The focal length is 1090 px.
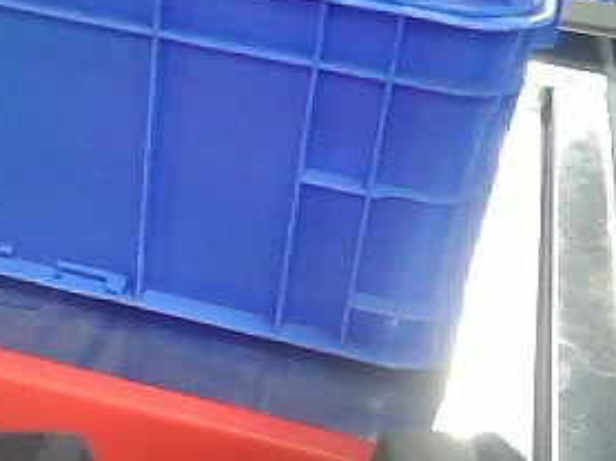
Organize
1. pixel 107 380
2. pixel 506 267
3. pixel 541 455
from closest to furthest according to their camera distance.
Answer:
pixel 107 380, pixel 541 455, pixel 506 267

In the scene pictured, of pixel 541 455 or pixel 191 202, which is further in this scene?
pixel 191 202

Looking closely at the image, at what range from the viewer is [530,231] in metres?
0.587

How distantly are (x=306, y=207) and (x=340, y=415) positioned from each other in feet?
0.281

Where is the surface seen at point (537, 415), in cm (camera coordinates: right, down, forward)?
(9.3, 7.6, 45.6)

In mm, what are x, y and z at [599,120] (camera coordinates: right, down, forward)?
(182, -69, 702)

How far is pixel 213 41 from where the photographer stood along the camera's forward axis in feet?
1.369

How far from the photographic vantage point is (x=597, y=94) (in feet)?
2.427

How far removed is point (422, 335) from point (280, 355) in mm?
61

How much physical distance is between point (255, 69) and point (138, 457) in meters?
0.153

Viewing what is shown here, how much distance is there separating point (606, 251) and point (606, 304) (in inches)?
1.98

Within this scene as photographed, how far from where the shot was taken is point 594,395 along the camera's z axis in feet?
1.475

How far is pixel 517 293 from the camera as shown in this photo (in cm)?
53.4

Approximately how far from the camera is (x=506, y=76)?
40.5 cm

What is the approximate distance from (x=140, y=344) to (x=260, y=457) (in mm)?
109

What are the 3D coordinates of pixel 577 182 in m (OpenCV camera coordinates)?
(0.149, -0.026, 0.620)

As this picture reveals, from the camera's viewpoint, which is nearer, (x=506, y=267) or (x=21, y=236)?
(x=21, y=236)

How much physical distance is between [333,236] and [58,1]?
0.476 ft

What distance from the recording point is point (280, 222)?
453mm

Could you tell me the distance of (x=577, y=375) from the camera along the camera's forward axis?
0.460 metres

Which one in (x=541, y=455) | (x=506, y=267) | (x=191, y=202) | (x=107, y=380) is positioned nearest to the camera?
(x=107, y=380)

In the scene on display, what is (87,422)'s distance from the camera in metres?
0.390

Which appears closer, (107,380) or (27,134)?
(107,380)
